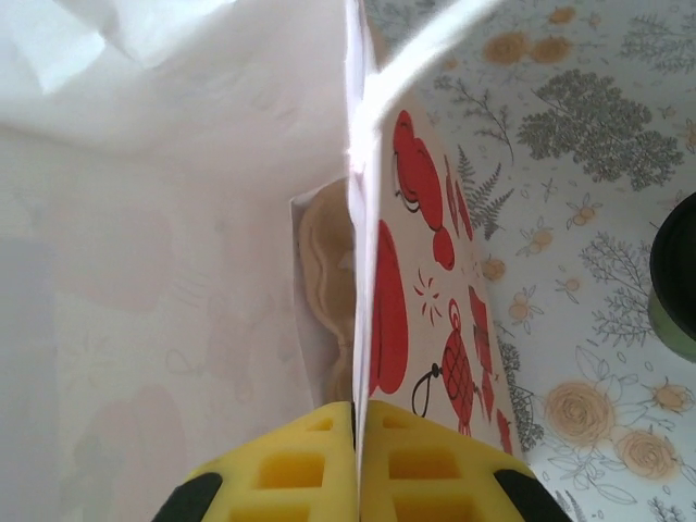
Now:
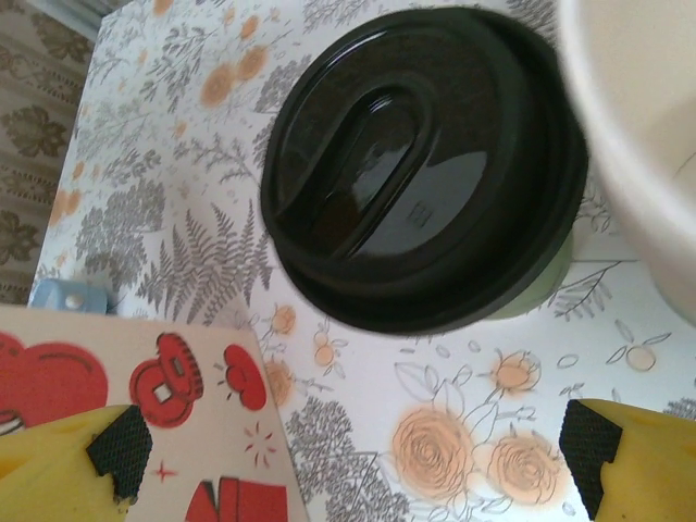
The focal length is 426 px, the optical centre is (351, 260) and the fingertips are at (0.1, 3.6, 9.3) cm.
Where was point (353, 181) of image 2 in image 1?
out of view
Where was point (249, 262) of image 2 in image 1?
[478, 211]
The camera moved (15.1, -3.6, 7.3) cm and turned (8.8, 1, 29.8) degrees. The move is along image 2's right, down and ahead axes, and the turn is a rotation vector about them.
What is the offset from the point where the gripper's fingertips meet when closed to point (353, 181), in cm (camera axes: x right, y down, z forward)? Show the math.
In image 1: out of view, so can't triangulate
Depth by eye ≈ 10.6 cm
Right of the camera = (x - centre x) · depth / focal length = (353 - 351) · 10.6 / 426 = 0.0 cm
Down from the camera = (y - centre y) · depth / focal length = (181 - 260) · 10.6 / 426 = -2.0 cm
Offset = (right, down, depth) - fingertips = (0.0, -2.0, 10.6) - (0.1, 3.6, 9.3) = (-0.1, -5.6, 1.3) cm
Is that point where the fingertips would close? no
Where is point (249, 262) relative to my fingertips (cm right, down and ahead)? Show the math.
In image 1: (478, 211)
Lens distortion: small
With the camera's turn undone = (478, 211) rotated by (-8.8, -1, -29.8) degrees = (444, 220)
Disparity in x = 444 - 249 = 195 px
Pixels from centre = 444 - 351 = 93 px
Depth = (focal length · move right - pixels from centre · move ahead) / disparity = (426 · 15.1 - 93 · 7.3) / 195 = (6432.6 - 678.9) / 195 = 5753.7 / 195 = 29.5 cm
Right of the camera = (x - centre x) · depth / focal length = (249 - 351) · 29.5 / 426 = -7.1 cm
Down from the camera = (y - centre y) · depth / focal length = (262 - 260) · 29.5 / 426 = 0.1 cm
Offset = (right, down, depth) - fingertips = (-7.1, 0.1, 29.5) - (0.1, 3.6, 9.3) = (-7.2, -3.5, 20.2) cm
Is that point where the fingertips would close? no
